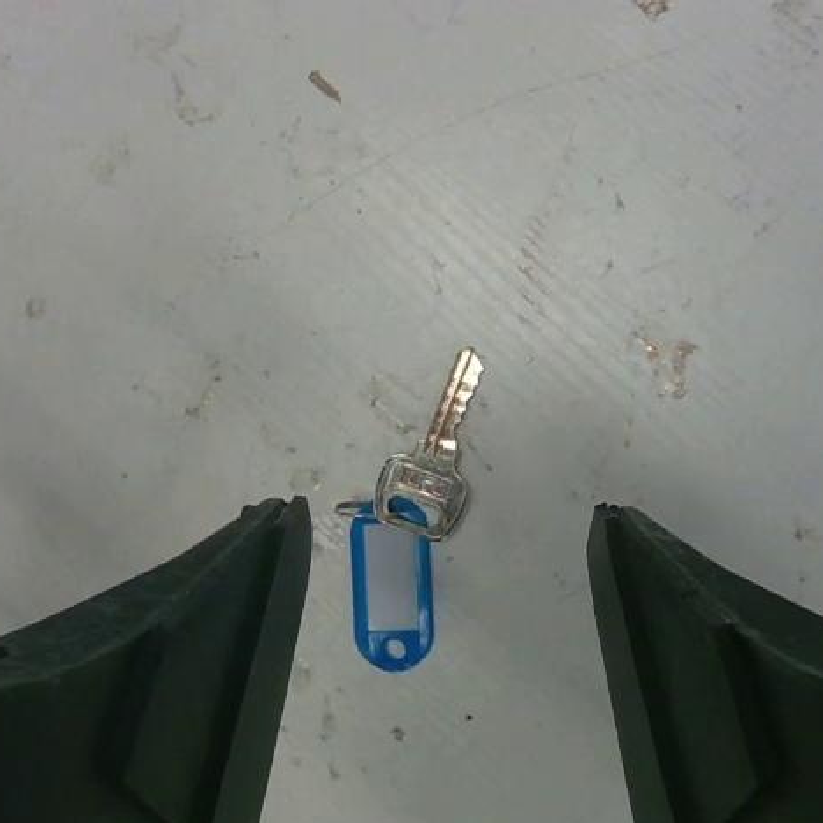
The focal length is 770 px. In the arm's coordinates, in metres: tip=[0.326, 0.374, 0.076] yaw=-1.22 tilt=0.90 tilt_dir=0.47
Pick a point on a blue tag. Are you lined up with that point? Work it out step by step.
Blue tag: pixel (393, 625)
Going straight down, the gripper lands at: (485, 491)
Gap right in the image ≈ -0.027 m
Gap up in the image ≈ -0.038 m
Image right, in the arm's axes = (cos(yaw), sin(yaw)) = (cos(-1.22), sin(-1.22)) = (0.344, -0.939)
Image up, in the arm's axes = (-sin(yaw), cos(yaw)) = (0.939, 0.344)
Move = gap right × image right + gap up × image up = -0.027 × (0.344, -0.939) + (-0.038) × (0.939, 0.344) = (-0.045, 0.012) m
New position = tip + move = (0.326, 0.374) + (-0.045, 0.012) = (0.281, 0.386) m
Length of the move = √((-0.045)² + 0.012²) = 0.047 m
Lined up (within 0.02 m)? 0.047 ≥ 0.02, so no
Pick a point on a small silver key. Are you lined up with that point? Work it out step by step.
Small silver key: pixel (419, 475)
Going straight down, the gripper lands at: (485, 491)
Gap right in the image ≈ -0.019 m
Gap up in the image ≈ 0.004 m
Image right, in the arm's axes = (cos(yaw), sin(yaw)) = (cos(-1.22), sin(-1.22)) = (0.344, -0.939)
Image up, in the arm's axes = (-sin(yaw), cos(yaw)) = (0.939, 0.344)
Move = gap right × image right + gap up × image up = -0.019 × (0.344, -0.939) + 0.004 × (0.939, 0.344) = (-0.003, 0.019) m
New position = tip + move = (0.326, 0.374) + (-0.003, 0.019) = (0.323, 0.393) m
Length of the move = √((-0.003)² + 0.019²) = 0.019 m
Lined up (within 0.02 m)? 0.019 < 0.02, so yes
